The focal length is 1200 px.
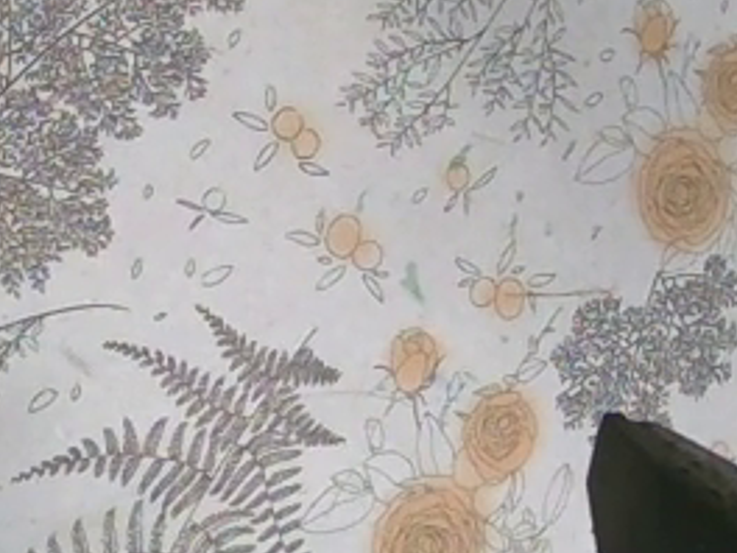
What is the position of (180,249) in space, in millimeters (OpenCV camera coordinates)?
(-53, -7, 331)

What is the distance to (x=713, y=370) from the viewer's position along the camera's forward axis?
42.1cm

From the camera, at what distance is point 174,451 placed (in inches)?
13.05

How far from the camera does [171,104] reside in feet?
1.082

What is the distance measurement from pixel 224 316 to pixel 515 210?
0.336 ft

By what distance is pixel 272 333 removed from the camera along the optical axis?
344 millimetres

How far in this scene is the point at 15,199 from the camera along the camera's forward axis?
0.310 m

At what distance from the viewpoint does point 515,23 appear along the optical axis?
38.1 centimetres

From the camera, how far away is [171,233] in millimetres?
330

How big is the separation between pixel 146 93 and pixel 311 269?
69mm

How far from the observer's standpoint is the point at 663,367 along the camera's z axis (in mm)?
412

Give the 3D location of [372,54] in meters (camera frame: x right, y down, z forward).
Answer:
(0.000, -0.066, 0.359)

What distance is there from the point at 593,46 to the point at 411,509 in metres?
0.159

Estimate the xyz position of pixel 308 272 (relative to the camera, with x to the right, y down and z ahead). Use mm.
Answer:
(-18, -1, 350)

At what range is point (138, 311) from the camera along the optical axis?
1.068 feet
